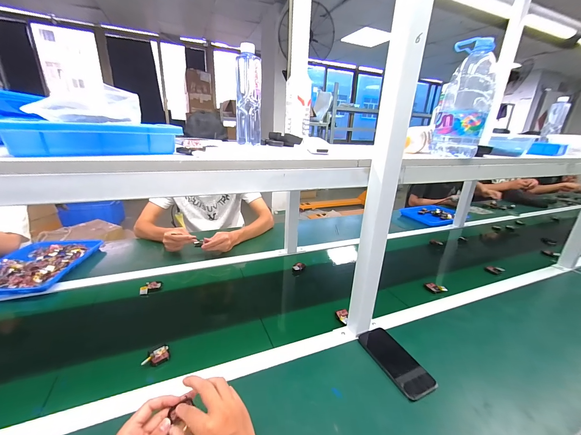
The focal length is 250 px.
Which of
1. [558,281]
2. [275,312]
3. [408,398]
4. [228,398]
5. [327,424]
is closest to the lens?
[228,398]

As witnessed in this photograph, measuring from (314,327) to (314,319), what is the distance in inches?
0.88

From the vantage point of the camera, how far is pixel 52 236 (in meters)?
1.853

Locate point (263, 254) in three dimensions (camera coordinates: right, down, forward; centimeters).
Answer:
(-10.3, 14.0, 93.4)

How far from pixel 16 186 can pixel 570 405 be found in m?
0.931

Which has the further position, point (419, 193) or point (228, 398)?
point (419, 193)

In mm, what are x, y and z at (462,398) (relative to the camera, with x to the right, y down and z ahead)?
(317, 334, 458)

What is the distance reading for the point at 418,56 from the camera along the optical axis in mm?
399

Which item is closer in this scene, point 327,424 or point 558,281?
point 327,424

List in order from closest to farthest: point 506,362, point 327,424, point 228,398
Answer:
point 228,398 → point 327,424 → point 506,362

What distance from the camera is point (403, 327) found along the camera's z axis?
0.591 meters

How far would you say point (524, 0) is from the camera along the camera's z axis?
92.5cm

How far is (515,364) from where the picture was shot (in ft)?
1.710

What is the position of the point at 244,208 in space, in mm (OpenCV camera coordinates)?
(-245, -47, 1325)

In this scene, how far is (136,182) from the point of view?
0.356 metres

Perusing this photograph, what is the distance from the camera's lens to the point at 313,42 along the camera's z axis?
2.170 metres

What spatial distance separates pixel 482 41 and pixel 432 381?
698 millimetres

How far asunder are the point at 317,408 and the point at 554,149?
96.9cm

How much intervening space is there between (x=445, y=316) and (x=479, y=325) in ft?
0.230

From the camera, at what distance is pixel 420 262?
55.11 inches

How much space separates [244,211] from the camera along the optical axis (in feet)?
4.352

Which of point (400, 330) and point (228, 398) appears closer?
point (228, 398)

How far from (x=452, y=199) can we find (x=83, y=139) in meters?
1.623
